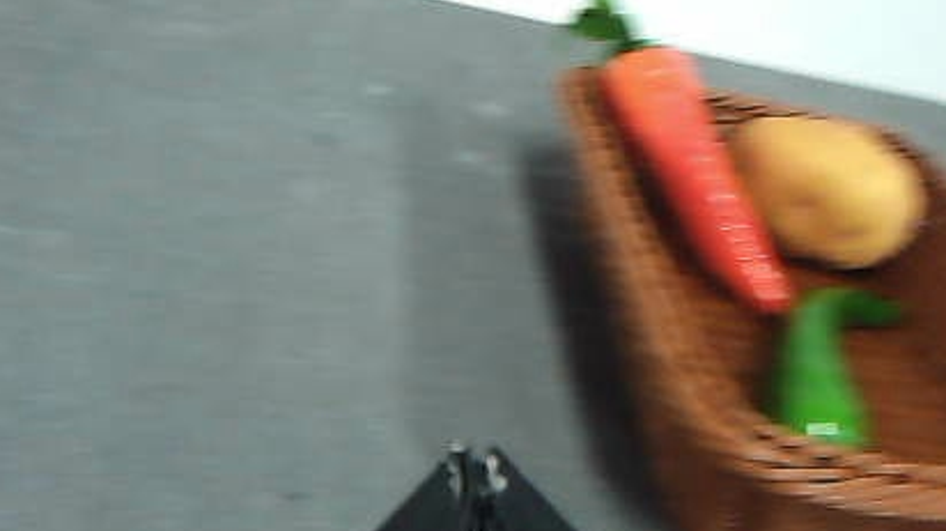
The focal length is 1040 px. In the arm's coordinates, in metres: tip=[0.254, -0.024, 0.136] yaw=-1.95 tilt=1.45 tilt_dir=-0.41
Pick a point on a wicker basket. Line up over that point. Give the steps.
Wicker basket: at (921, 511)
Spot straight below the gripper: below the picture
Offset right in the picture ≈ 0.133 m
Offset up in the picture ≈ 0.102 m
Picture right, in the arm's axes = (cos(yaw), sin(yaw)) = (cos(-1.95), sin(-1.95)) = (-0.370, -0.929)
Picture up, in the arm's axes = (-sin(yaw), cos(yaw)) = (0.929, -0.370)
Move = offset right · picture right + offset up · picture up = 0.133 · (-0.370, -0.929) + 0.102 · (0.929, -0.370) = (0.046, -0.161) m
Target = tip + move = (0.254, -0.024) + (0.046, -0.161) = (0.300, -0.185) m
Distance to move = √(0.046² + (-0.161)²) = 0.167 m
Lined up already (within 0.02 m)? 0.167 ≥ 0.02, so no
